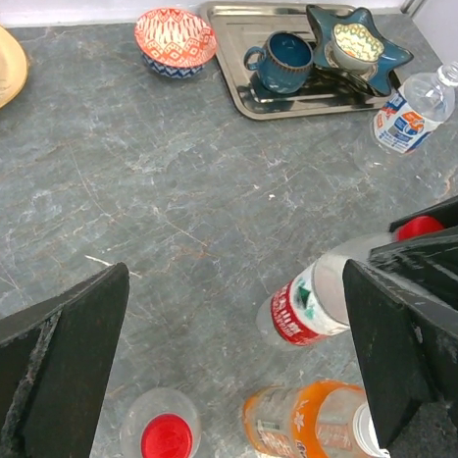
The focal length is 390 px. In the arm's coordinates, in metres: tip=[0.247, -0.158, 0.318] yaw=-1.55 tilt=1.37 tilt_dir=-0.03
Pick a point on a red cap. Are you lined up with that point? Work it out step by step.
Red cap: at (168, 437)
Spot straight below the gripper: (167, 369)
Gap right in the image ≈ -0.009 m
Gap up in the image ≈ -0.061 m
Image right, in the arm's axes = (cos(yaw), sin(yaw)) = (cos(-1.55), sin(-1.55)) = (0.021, -1.000)
Image up, in the arm's axes = (-sin(yaw), cos(yaw)) = (1.000, 0.021)
Move = gap right × image right + gap up × image up = -0.009 × (0.021, -1.000) + (-0.061) × (1.000, 0.021) = (-0.061, 0.008) m
Target = tip + move = (0.247, -0.158) + (-0.061, 0.008) = (0.186, -0.150) m
Distance to move = √((-0.061)² + 0.008²) = 0.062 m
Lined up (within 0.02 m)? 0.062 ≥ 0.02, so no
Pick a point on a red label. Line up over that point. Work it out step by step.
Red label: at (287, 325)
Spot straight below the gripper: (167, 369)
Gap right in the image ≈ 0.103 m
Gap up in the image ≈ 0.031 m
Image right, in the arm's axes = (cos(yaw), sin(yaw)) = (cos(-1.55), sin(-1.55)) = (0.021, -1.000)
Image up, in the arm's axes = (-sin(yaw), cos(yaw)) = (1.000, 0.021)
Move = gap right × image right + gap up × image up = 0.103 × (0.021, -1.000) + 0.031 × (1.000, 0.021) = (0.033, -0.102) m
Target = tip + move = (0.247, -0.158) + (0.033, -0.102) = (0.280, -0.260) m
Distance to move = √(0.033² + (-0.102)²) = 0.107 m
Already lined up (within 0.02 m)? 0.107 ≥ 0.02, so no
